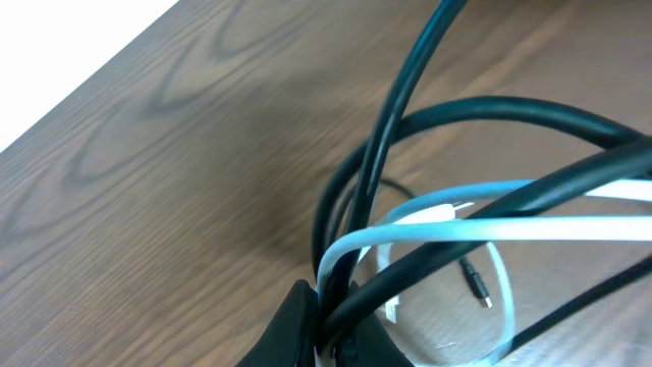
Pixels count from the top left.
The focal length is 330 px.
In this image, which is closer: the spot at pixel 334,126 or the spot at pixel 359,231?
The spot at pixel 359,231
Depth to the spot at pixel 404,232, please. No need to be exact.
7 centimetres
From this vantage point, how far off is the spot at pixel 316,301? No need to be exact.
8 centimetres
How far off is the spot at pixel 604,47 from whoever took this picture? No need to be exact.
28 centimetres
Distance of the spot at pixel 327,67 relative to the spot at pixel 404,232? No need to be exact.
29 centimetres
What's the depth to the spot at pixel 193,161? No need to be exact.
32 centimetres
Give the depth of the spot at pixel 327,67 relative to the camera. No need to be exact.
33 centimetres
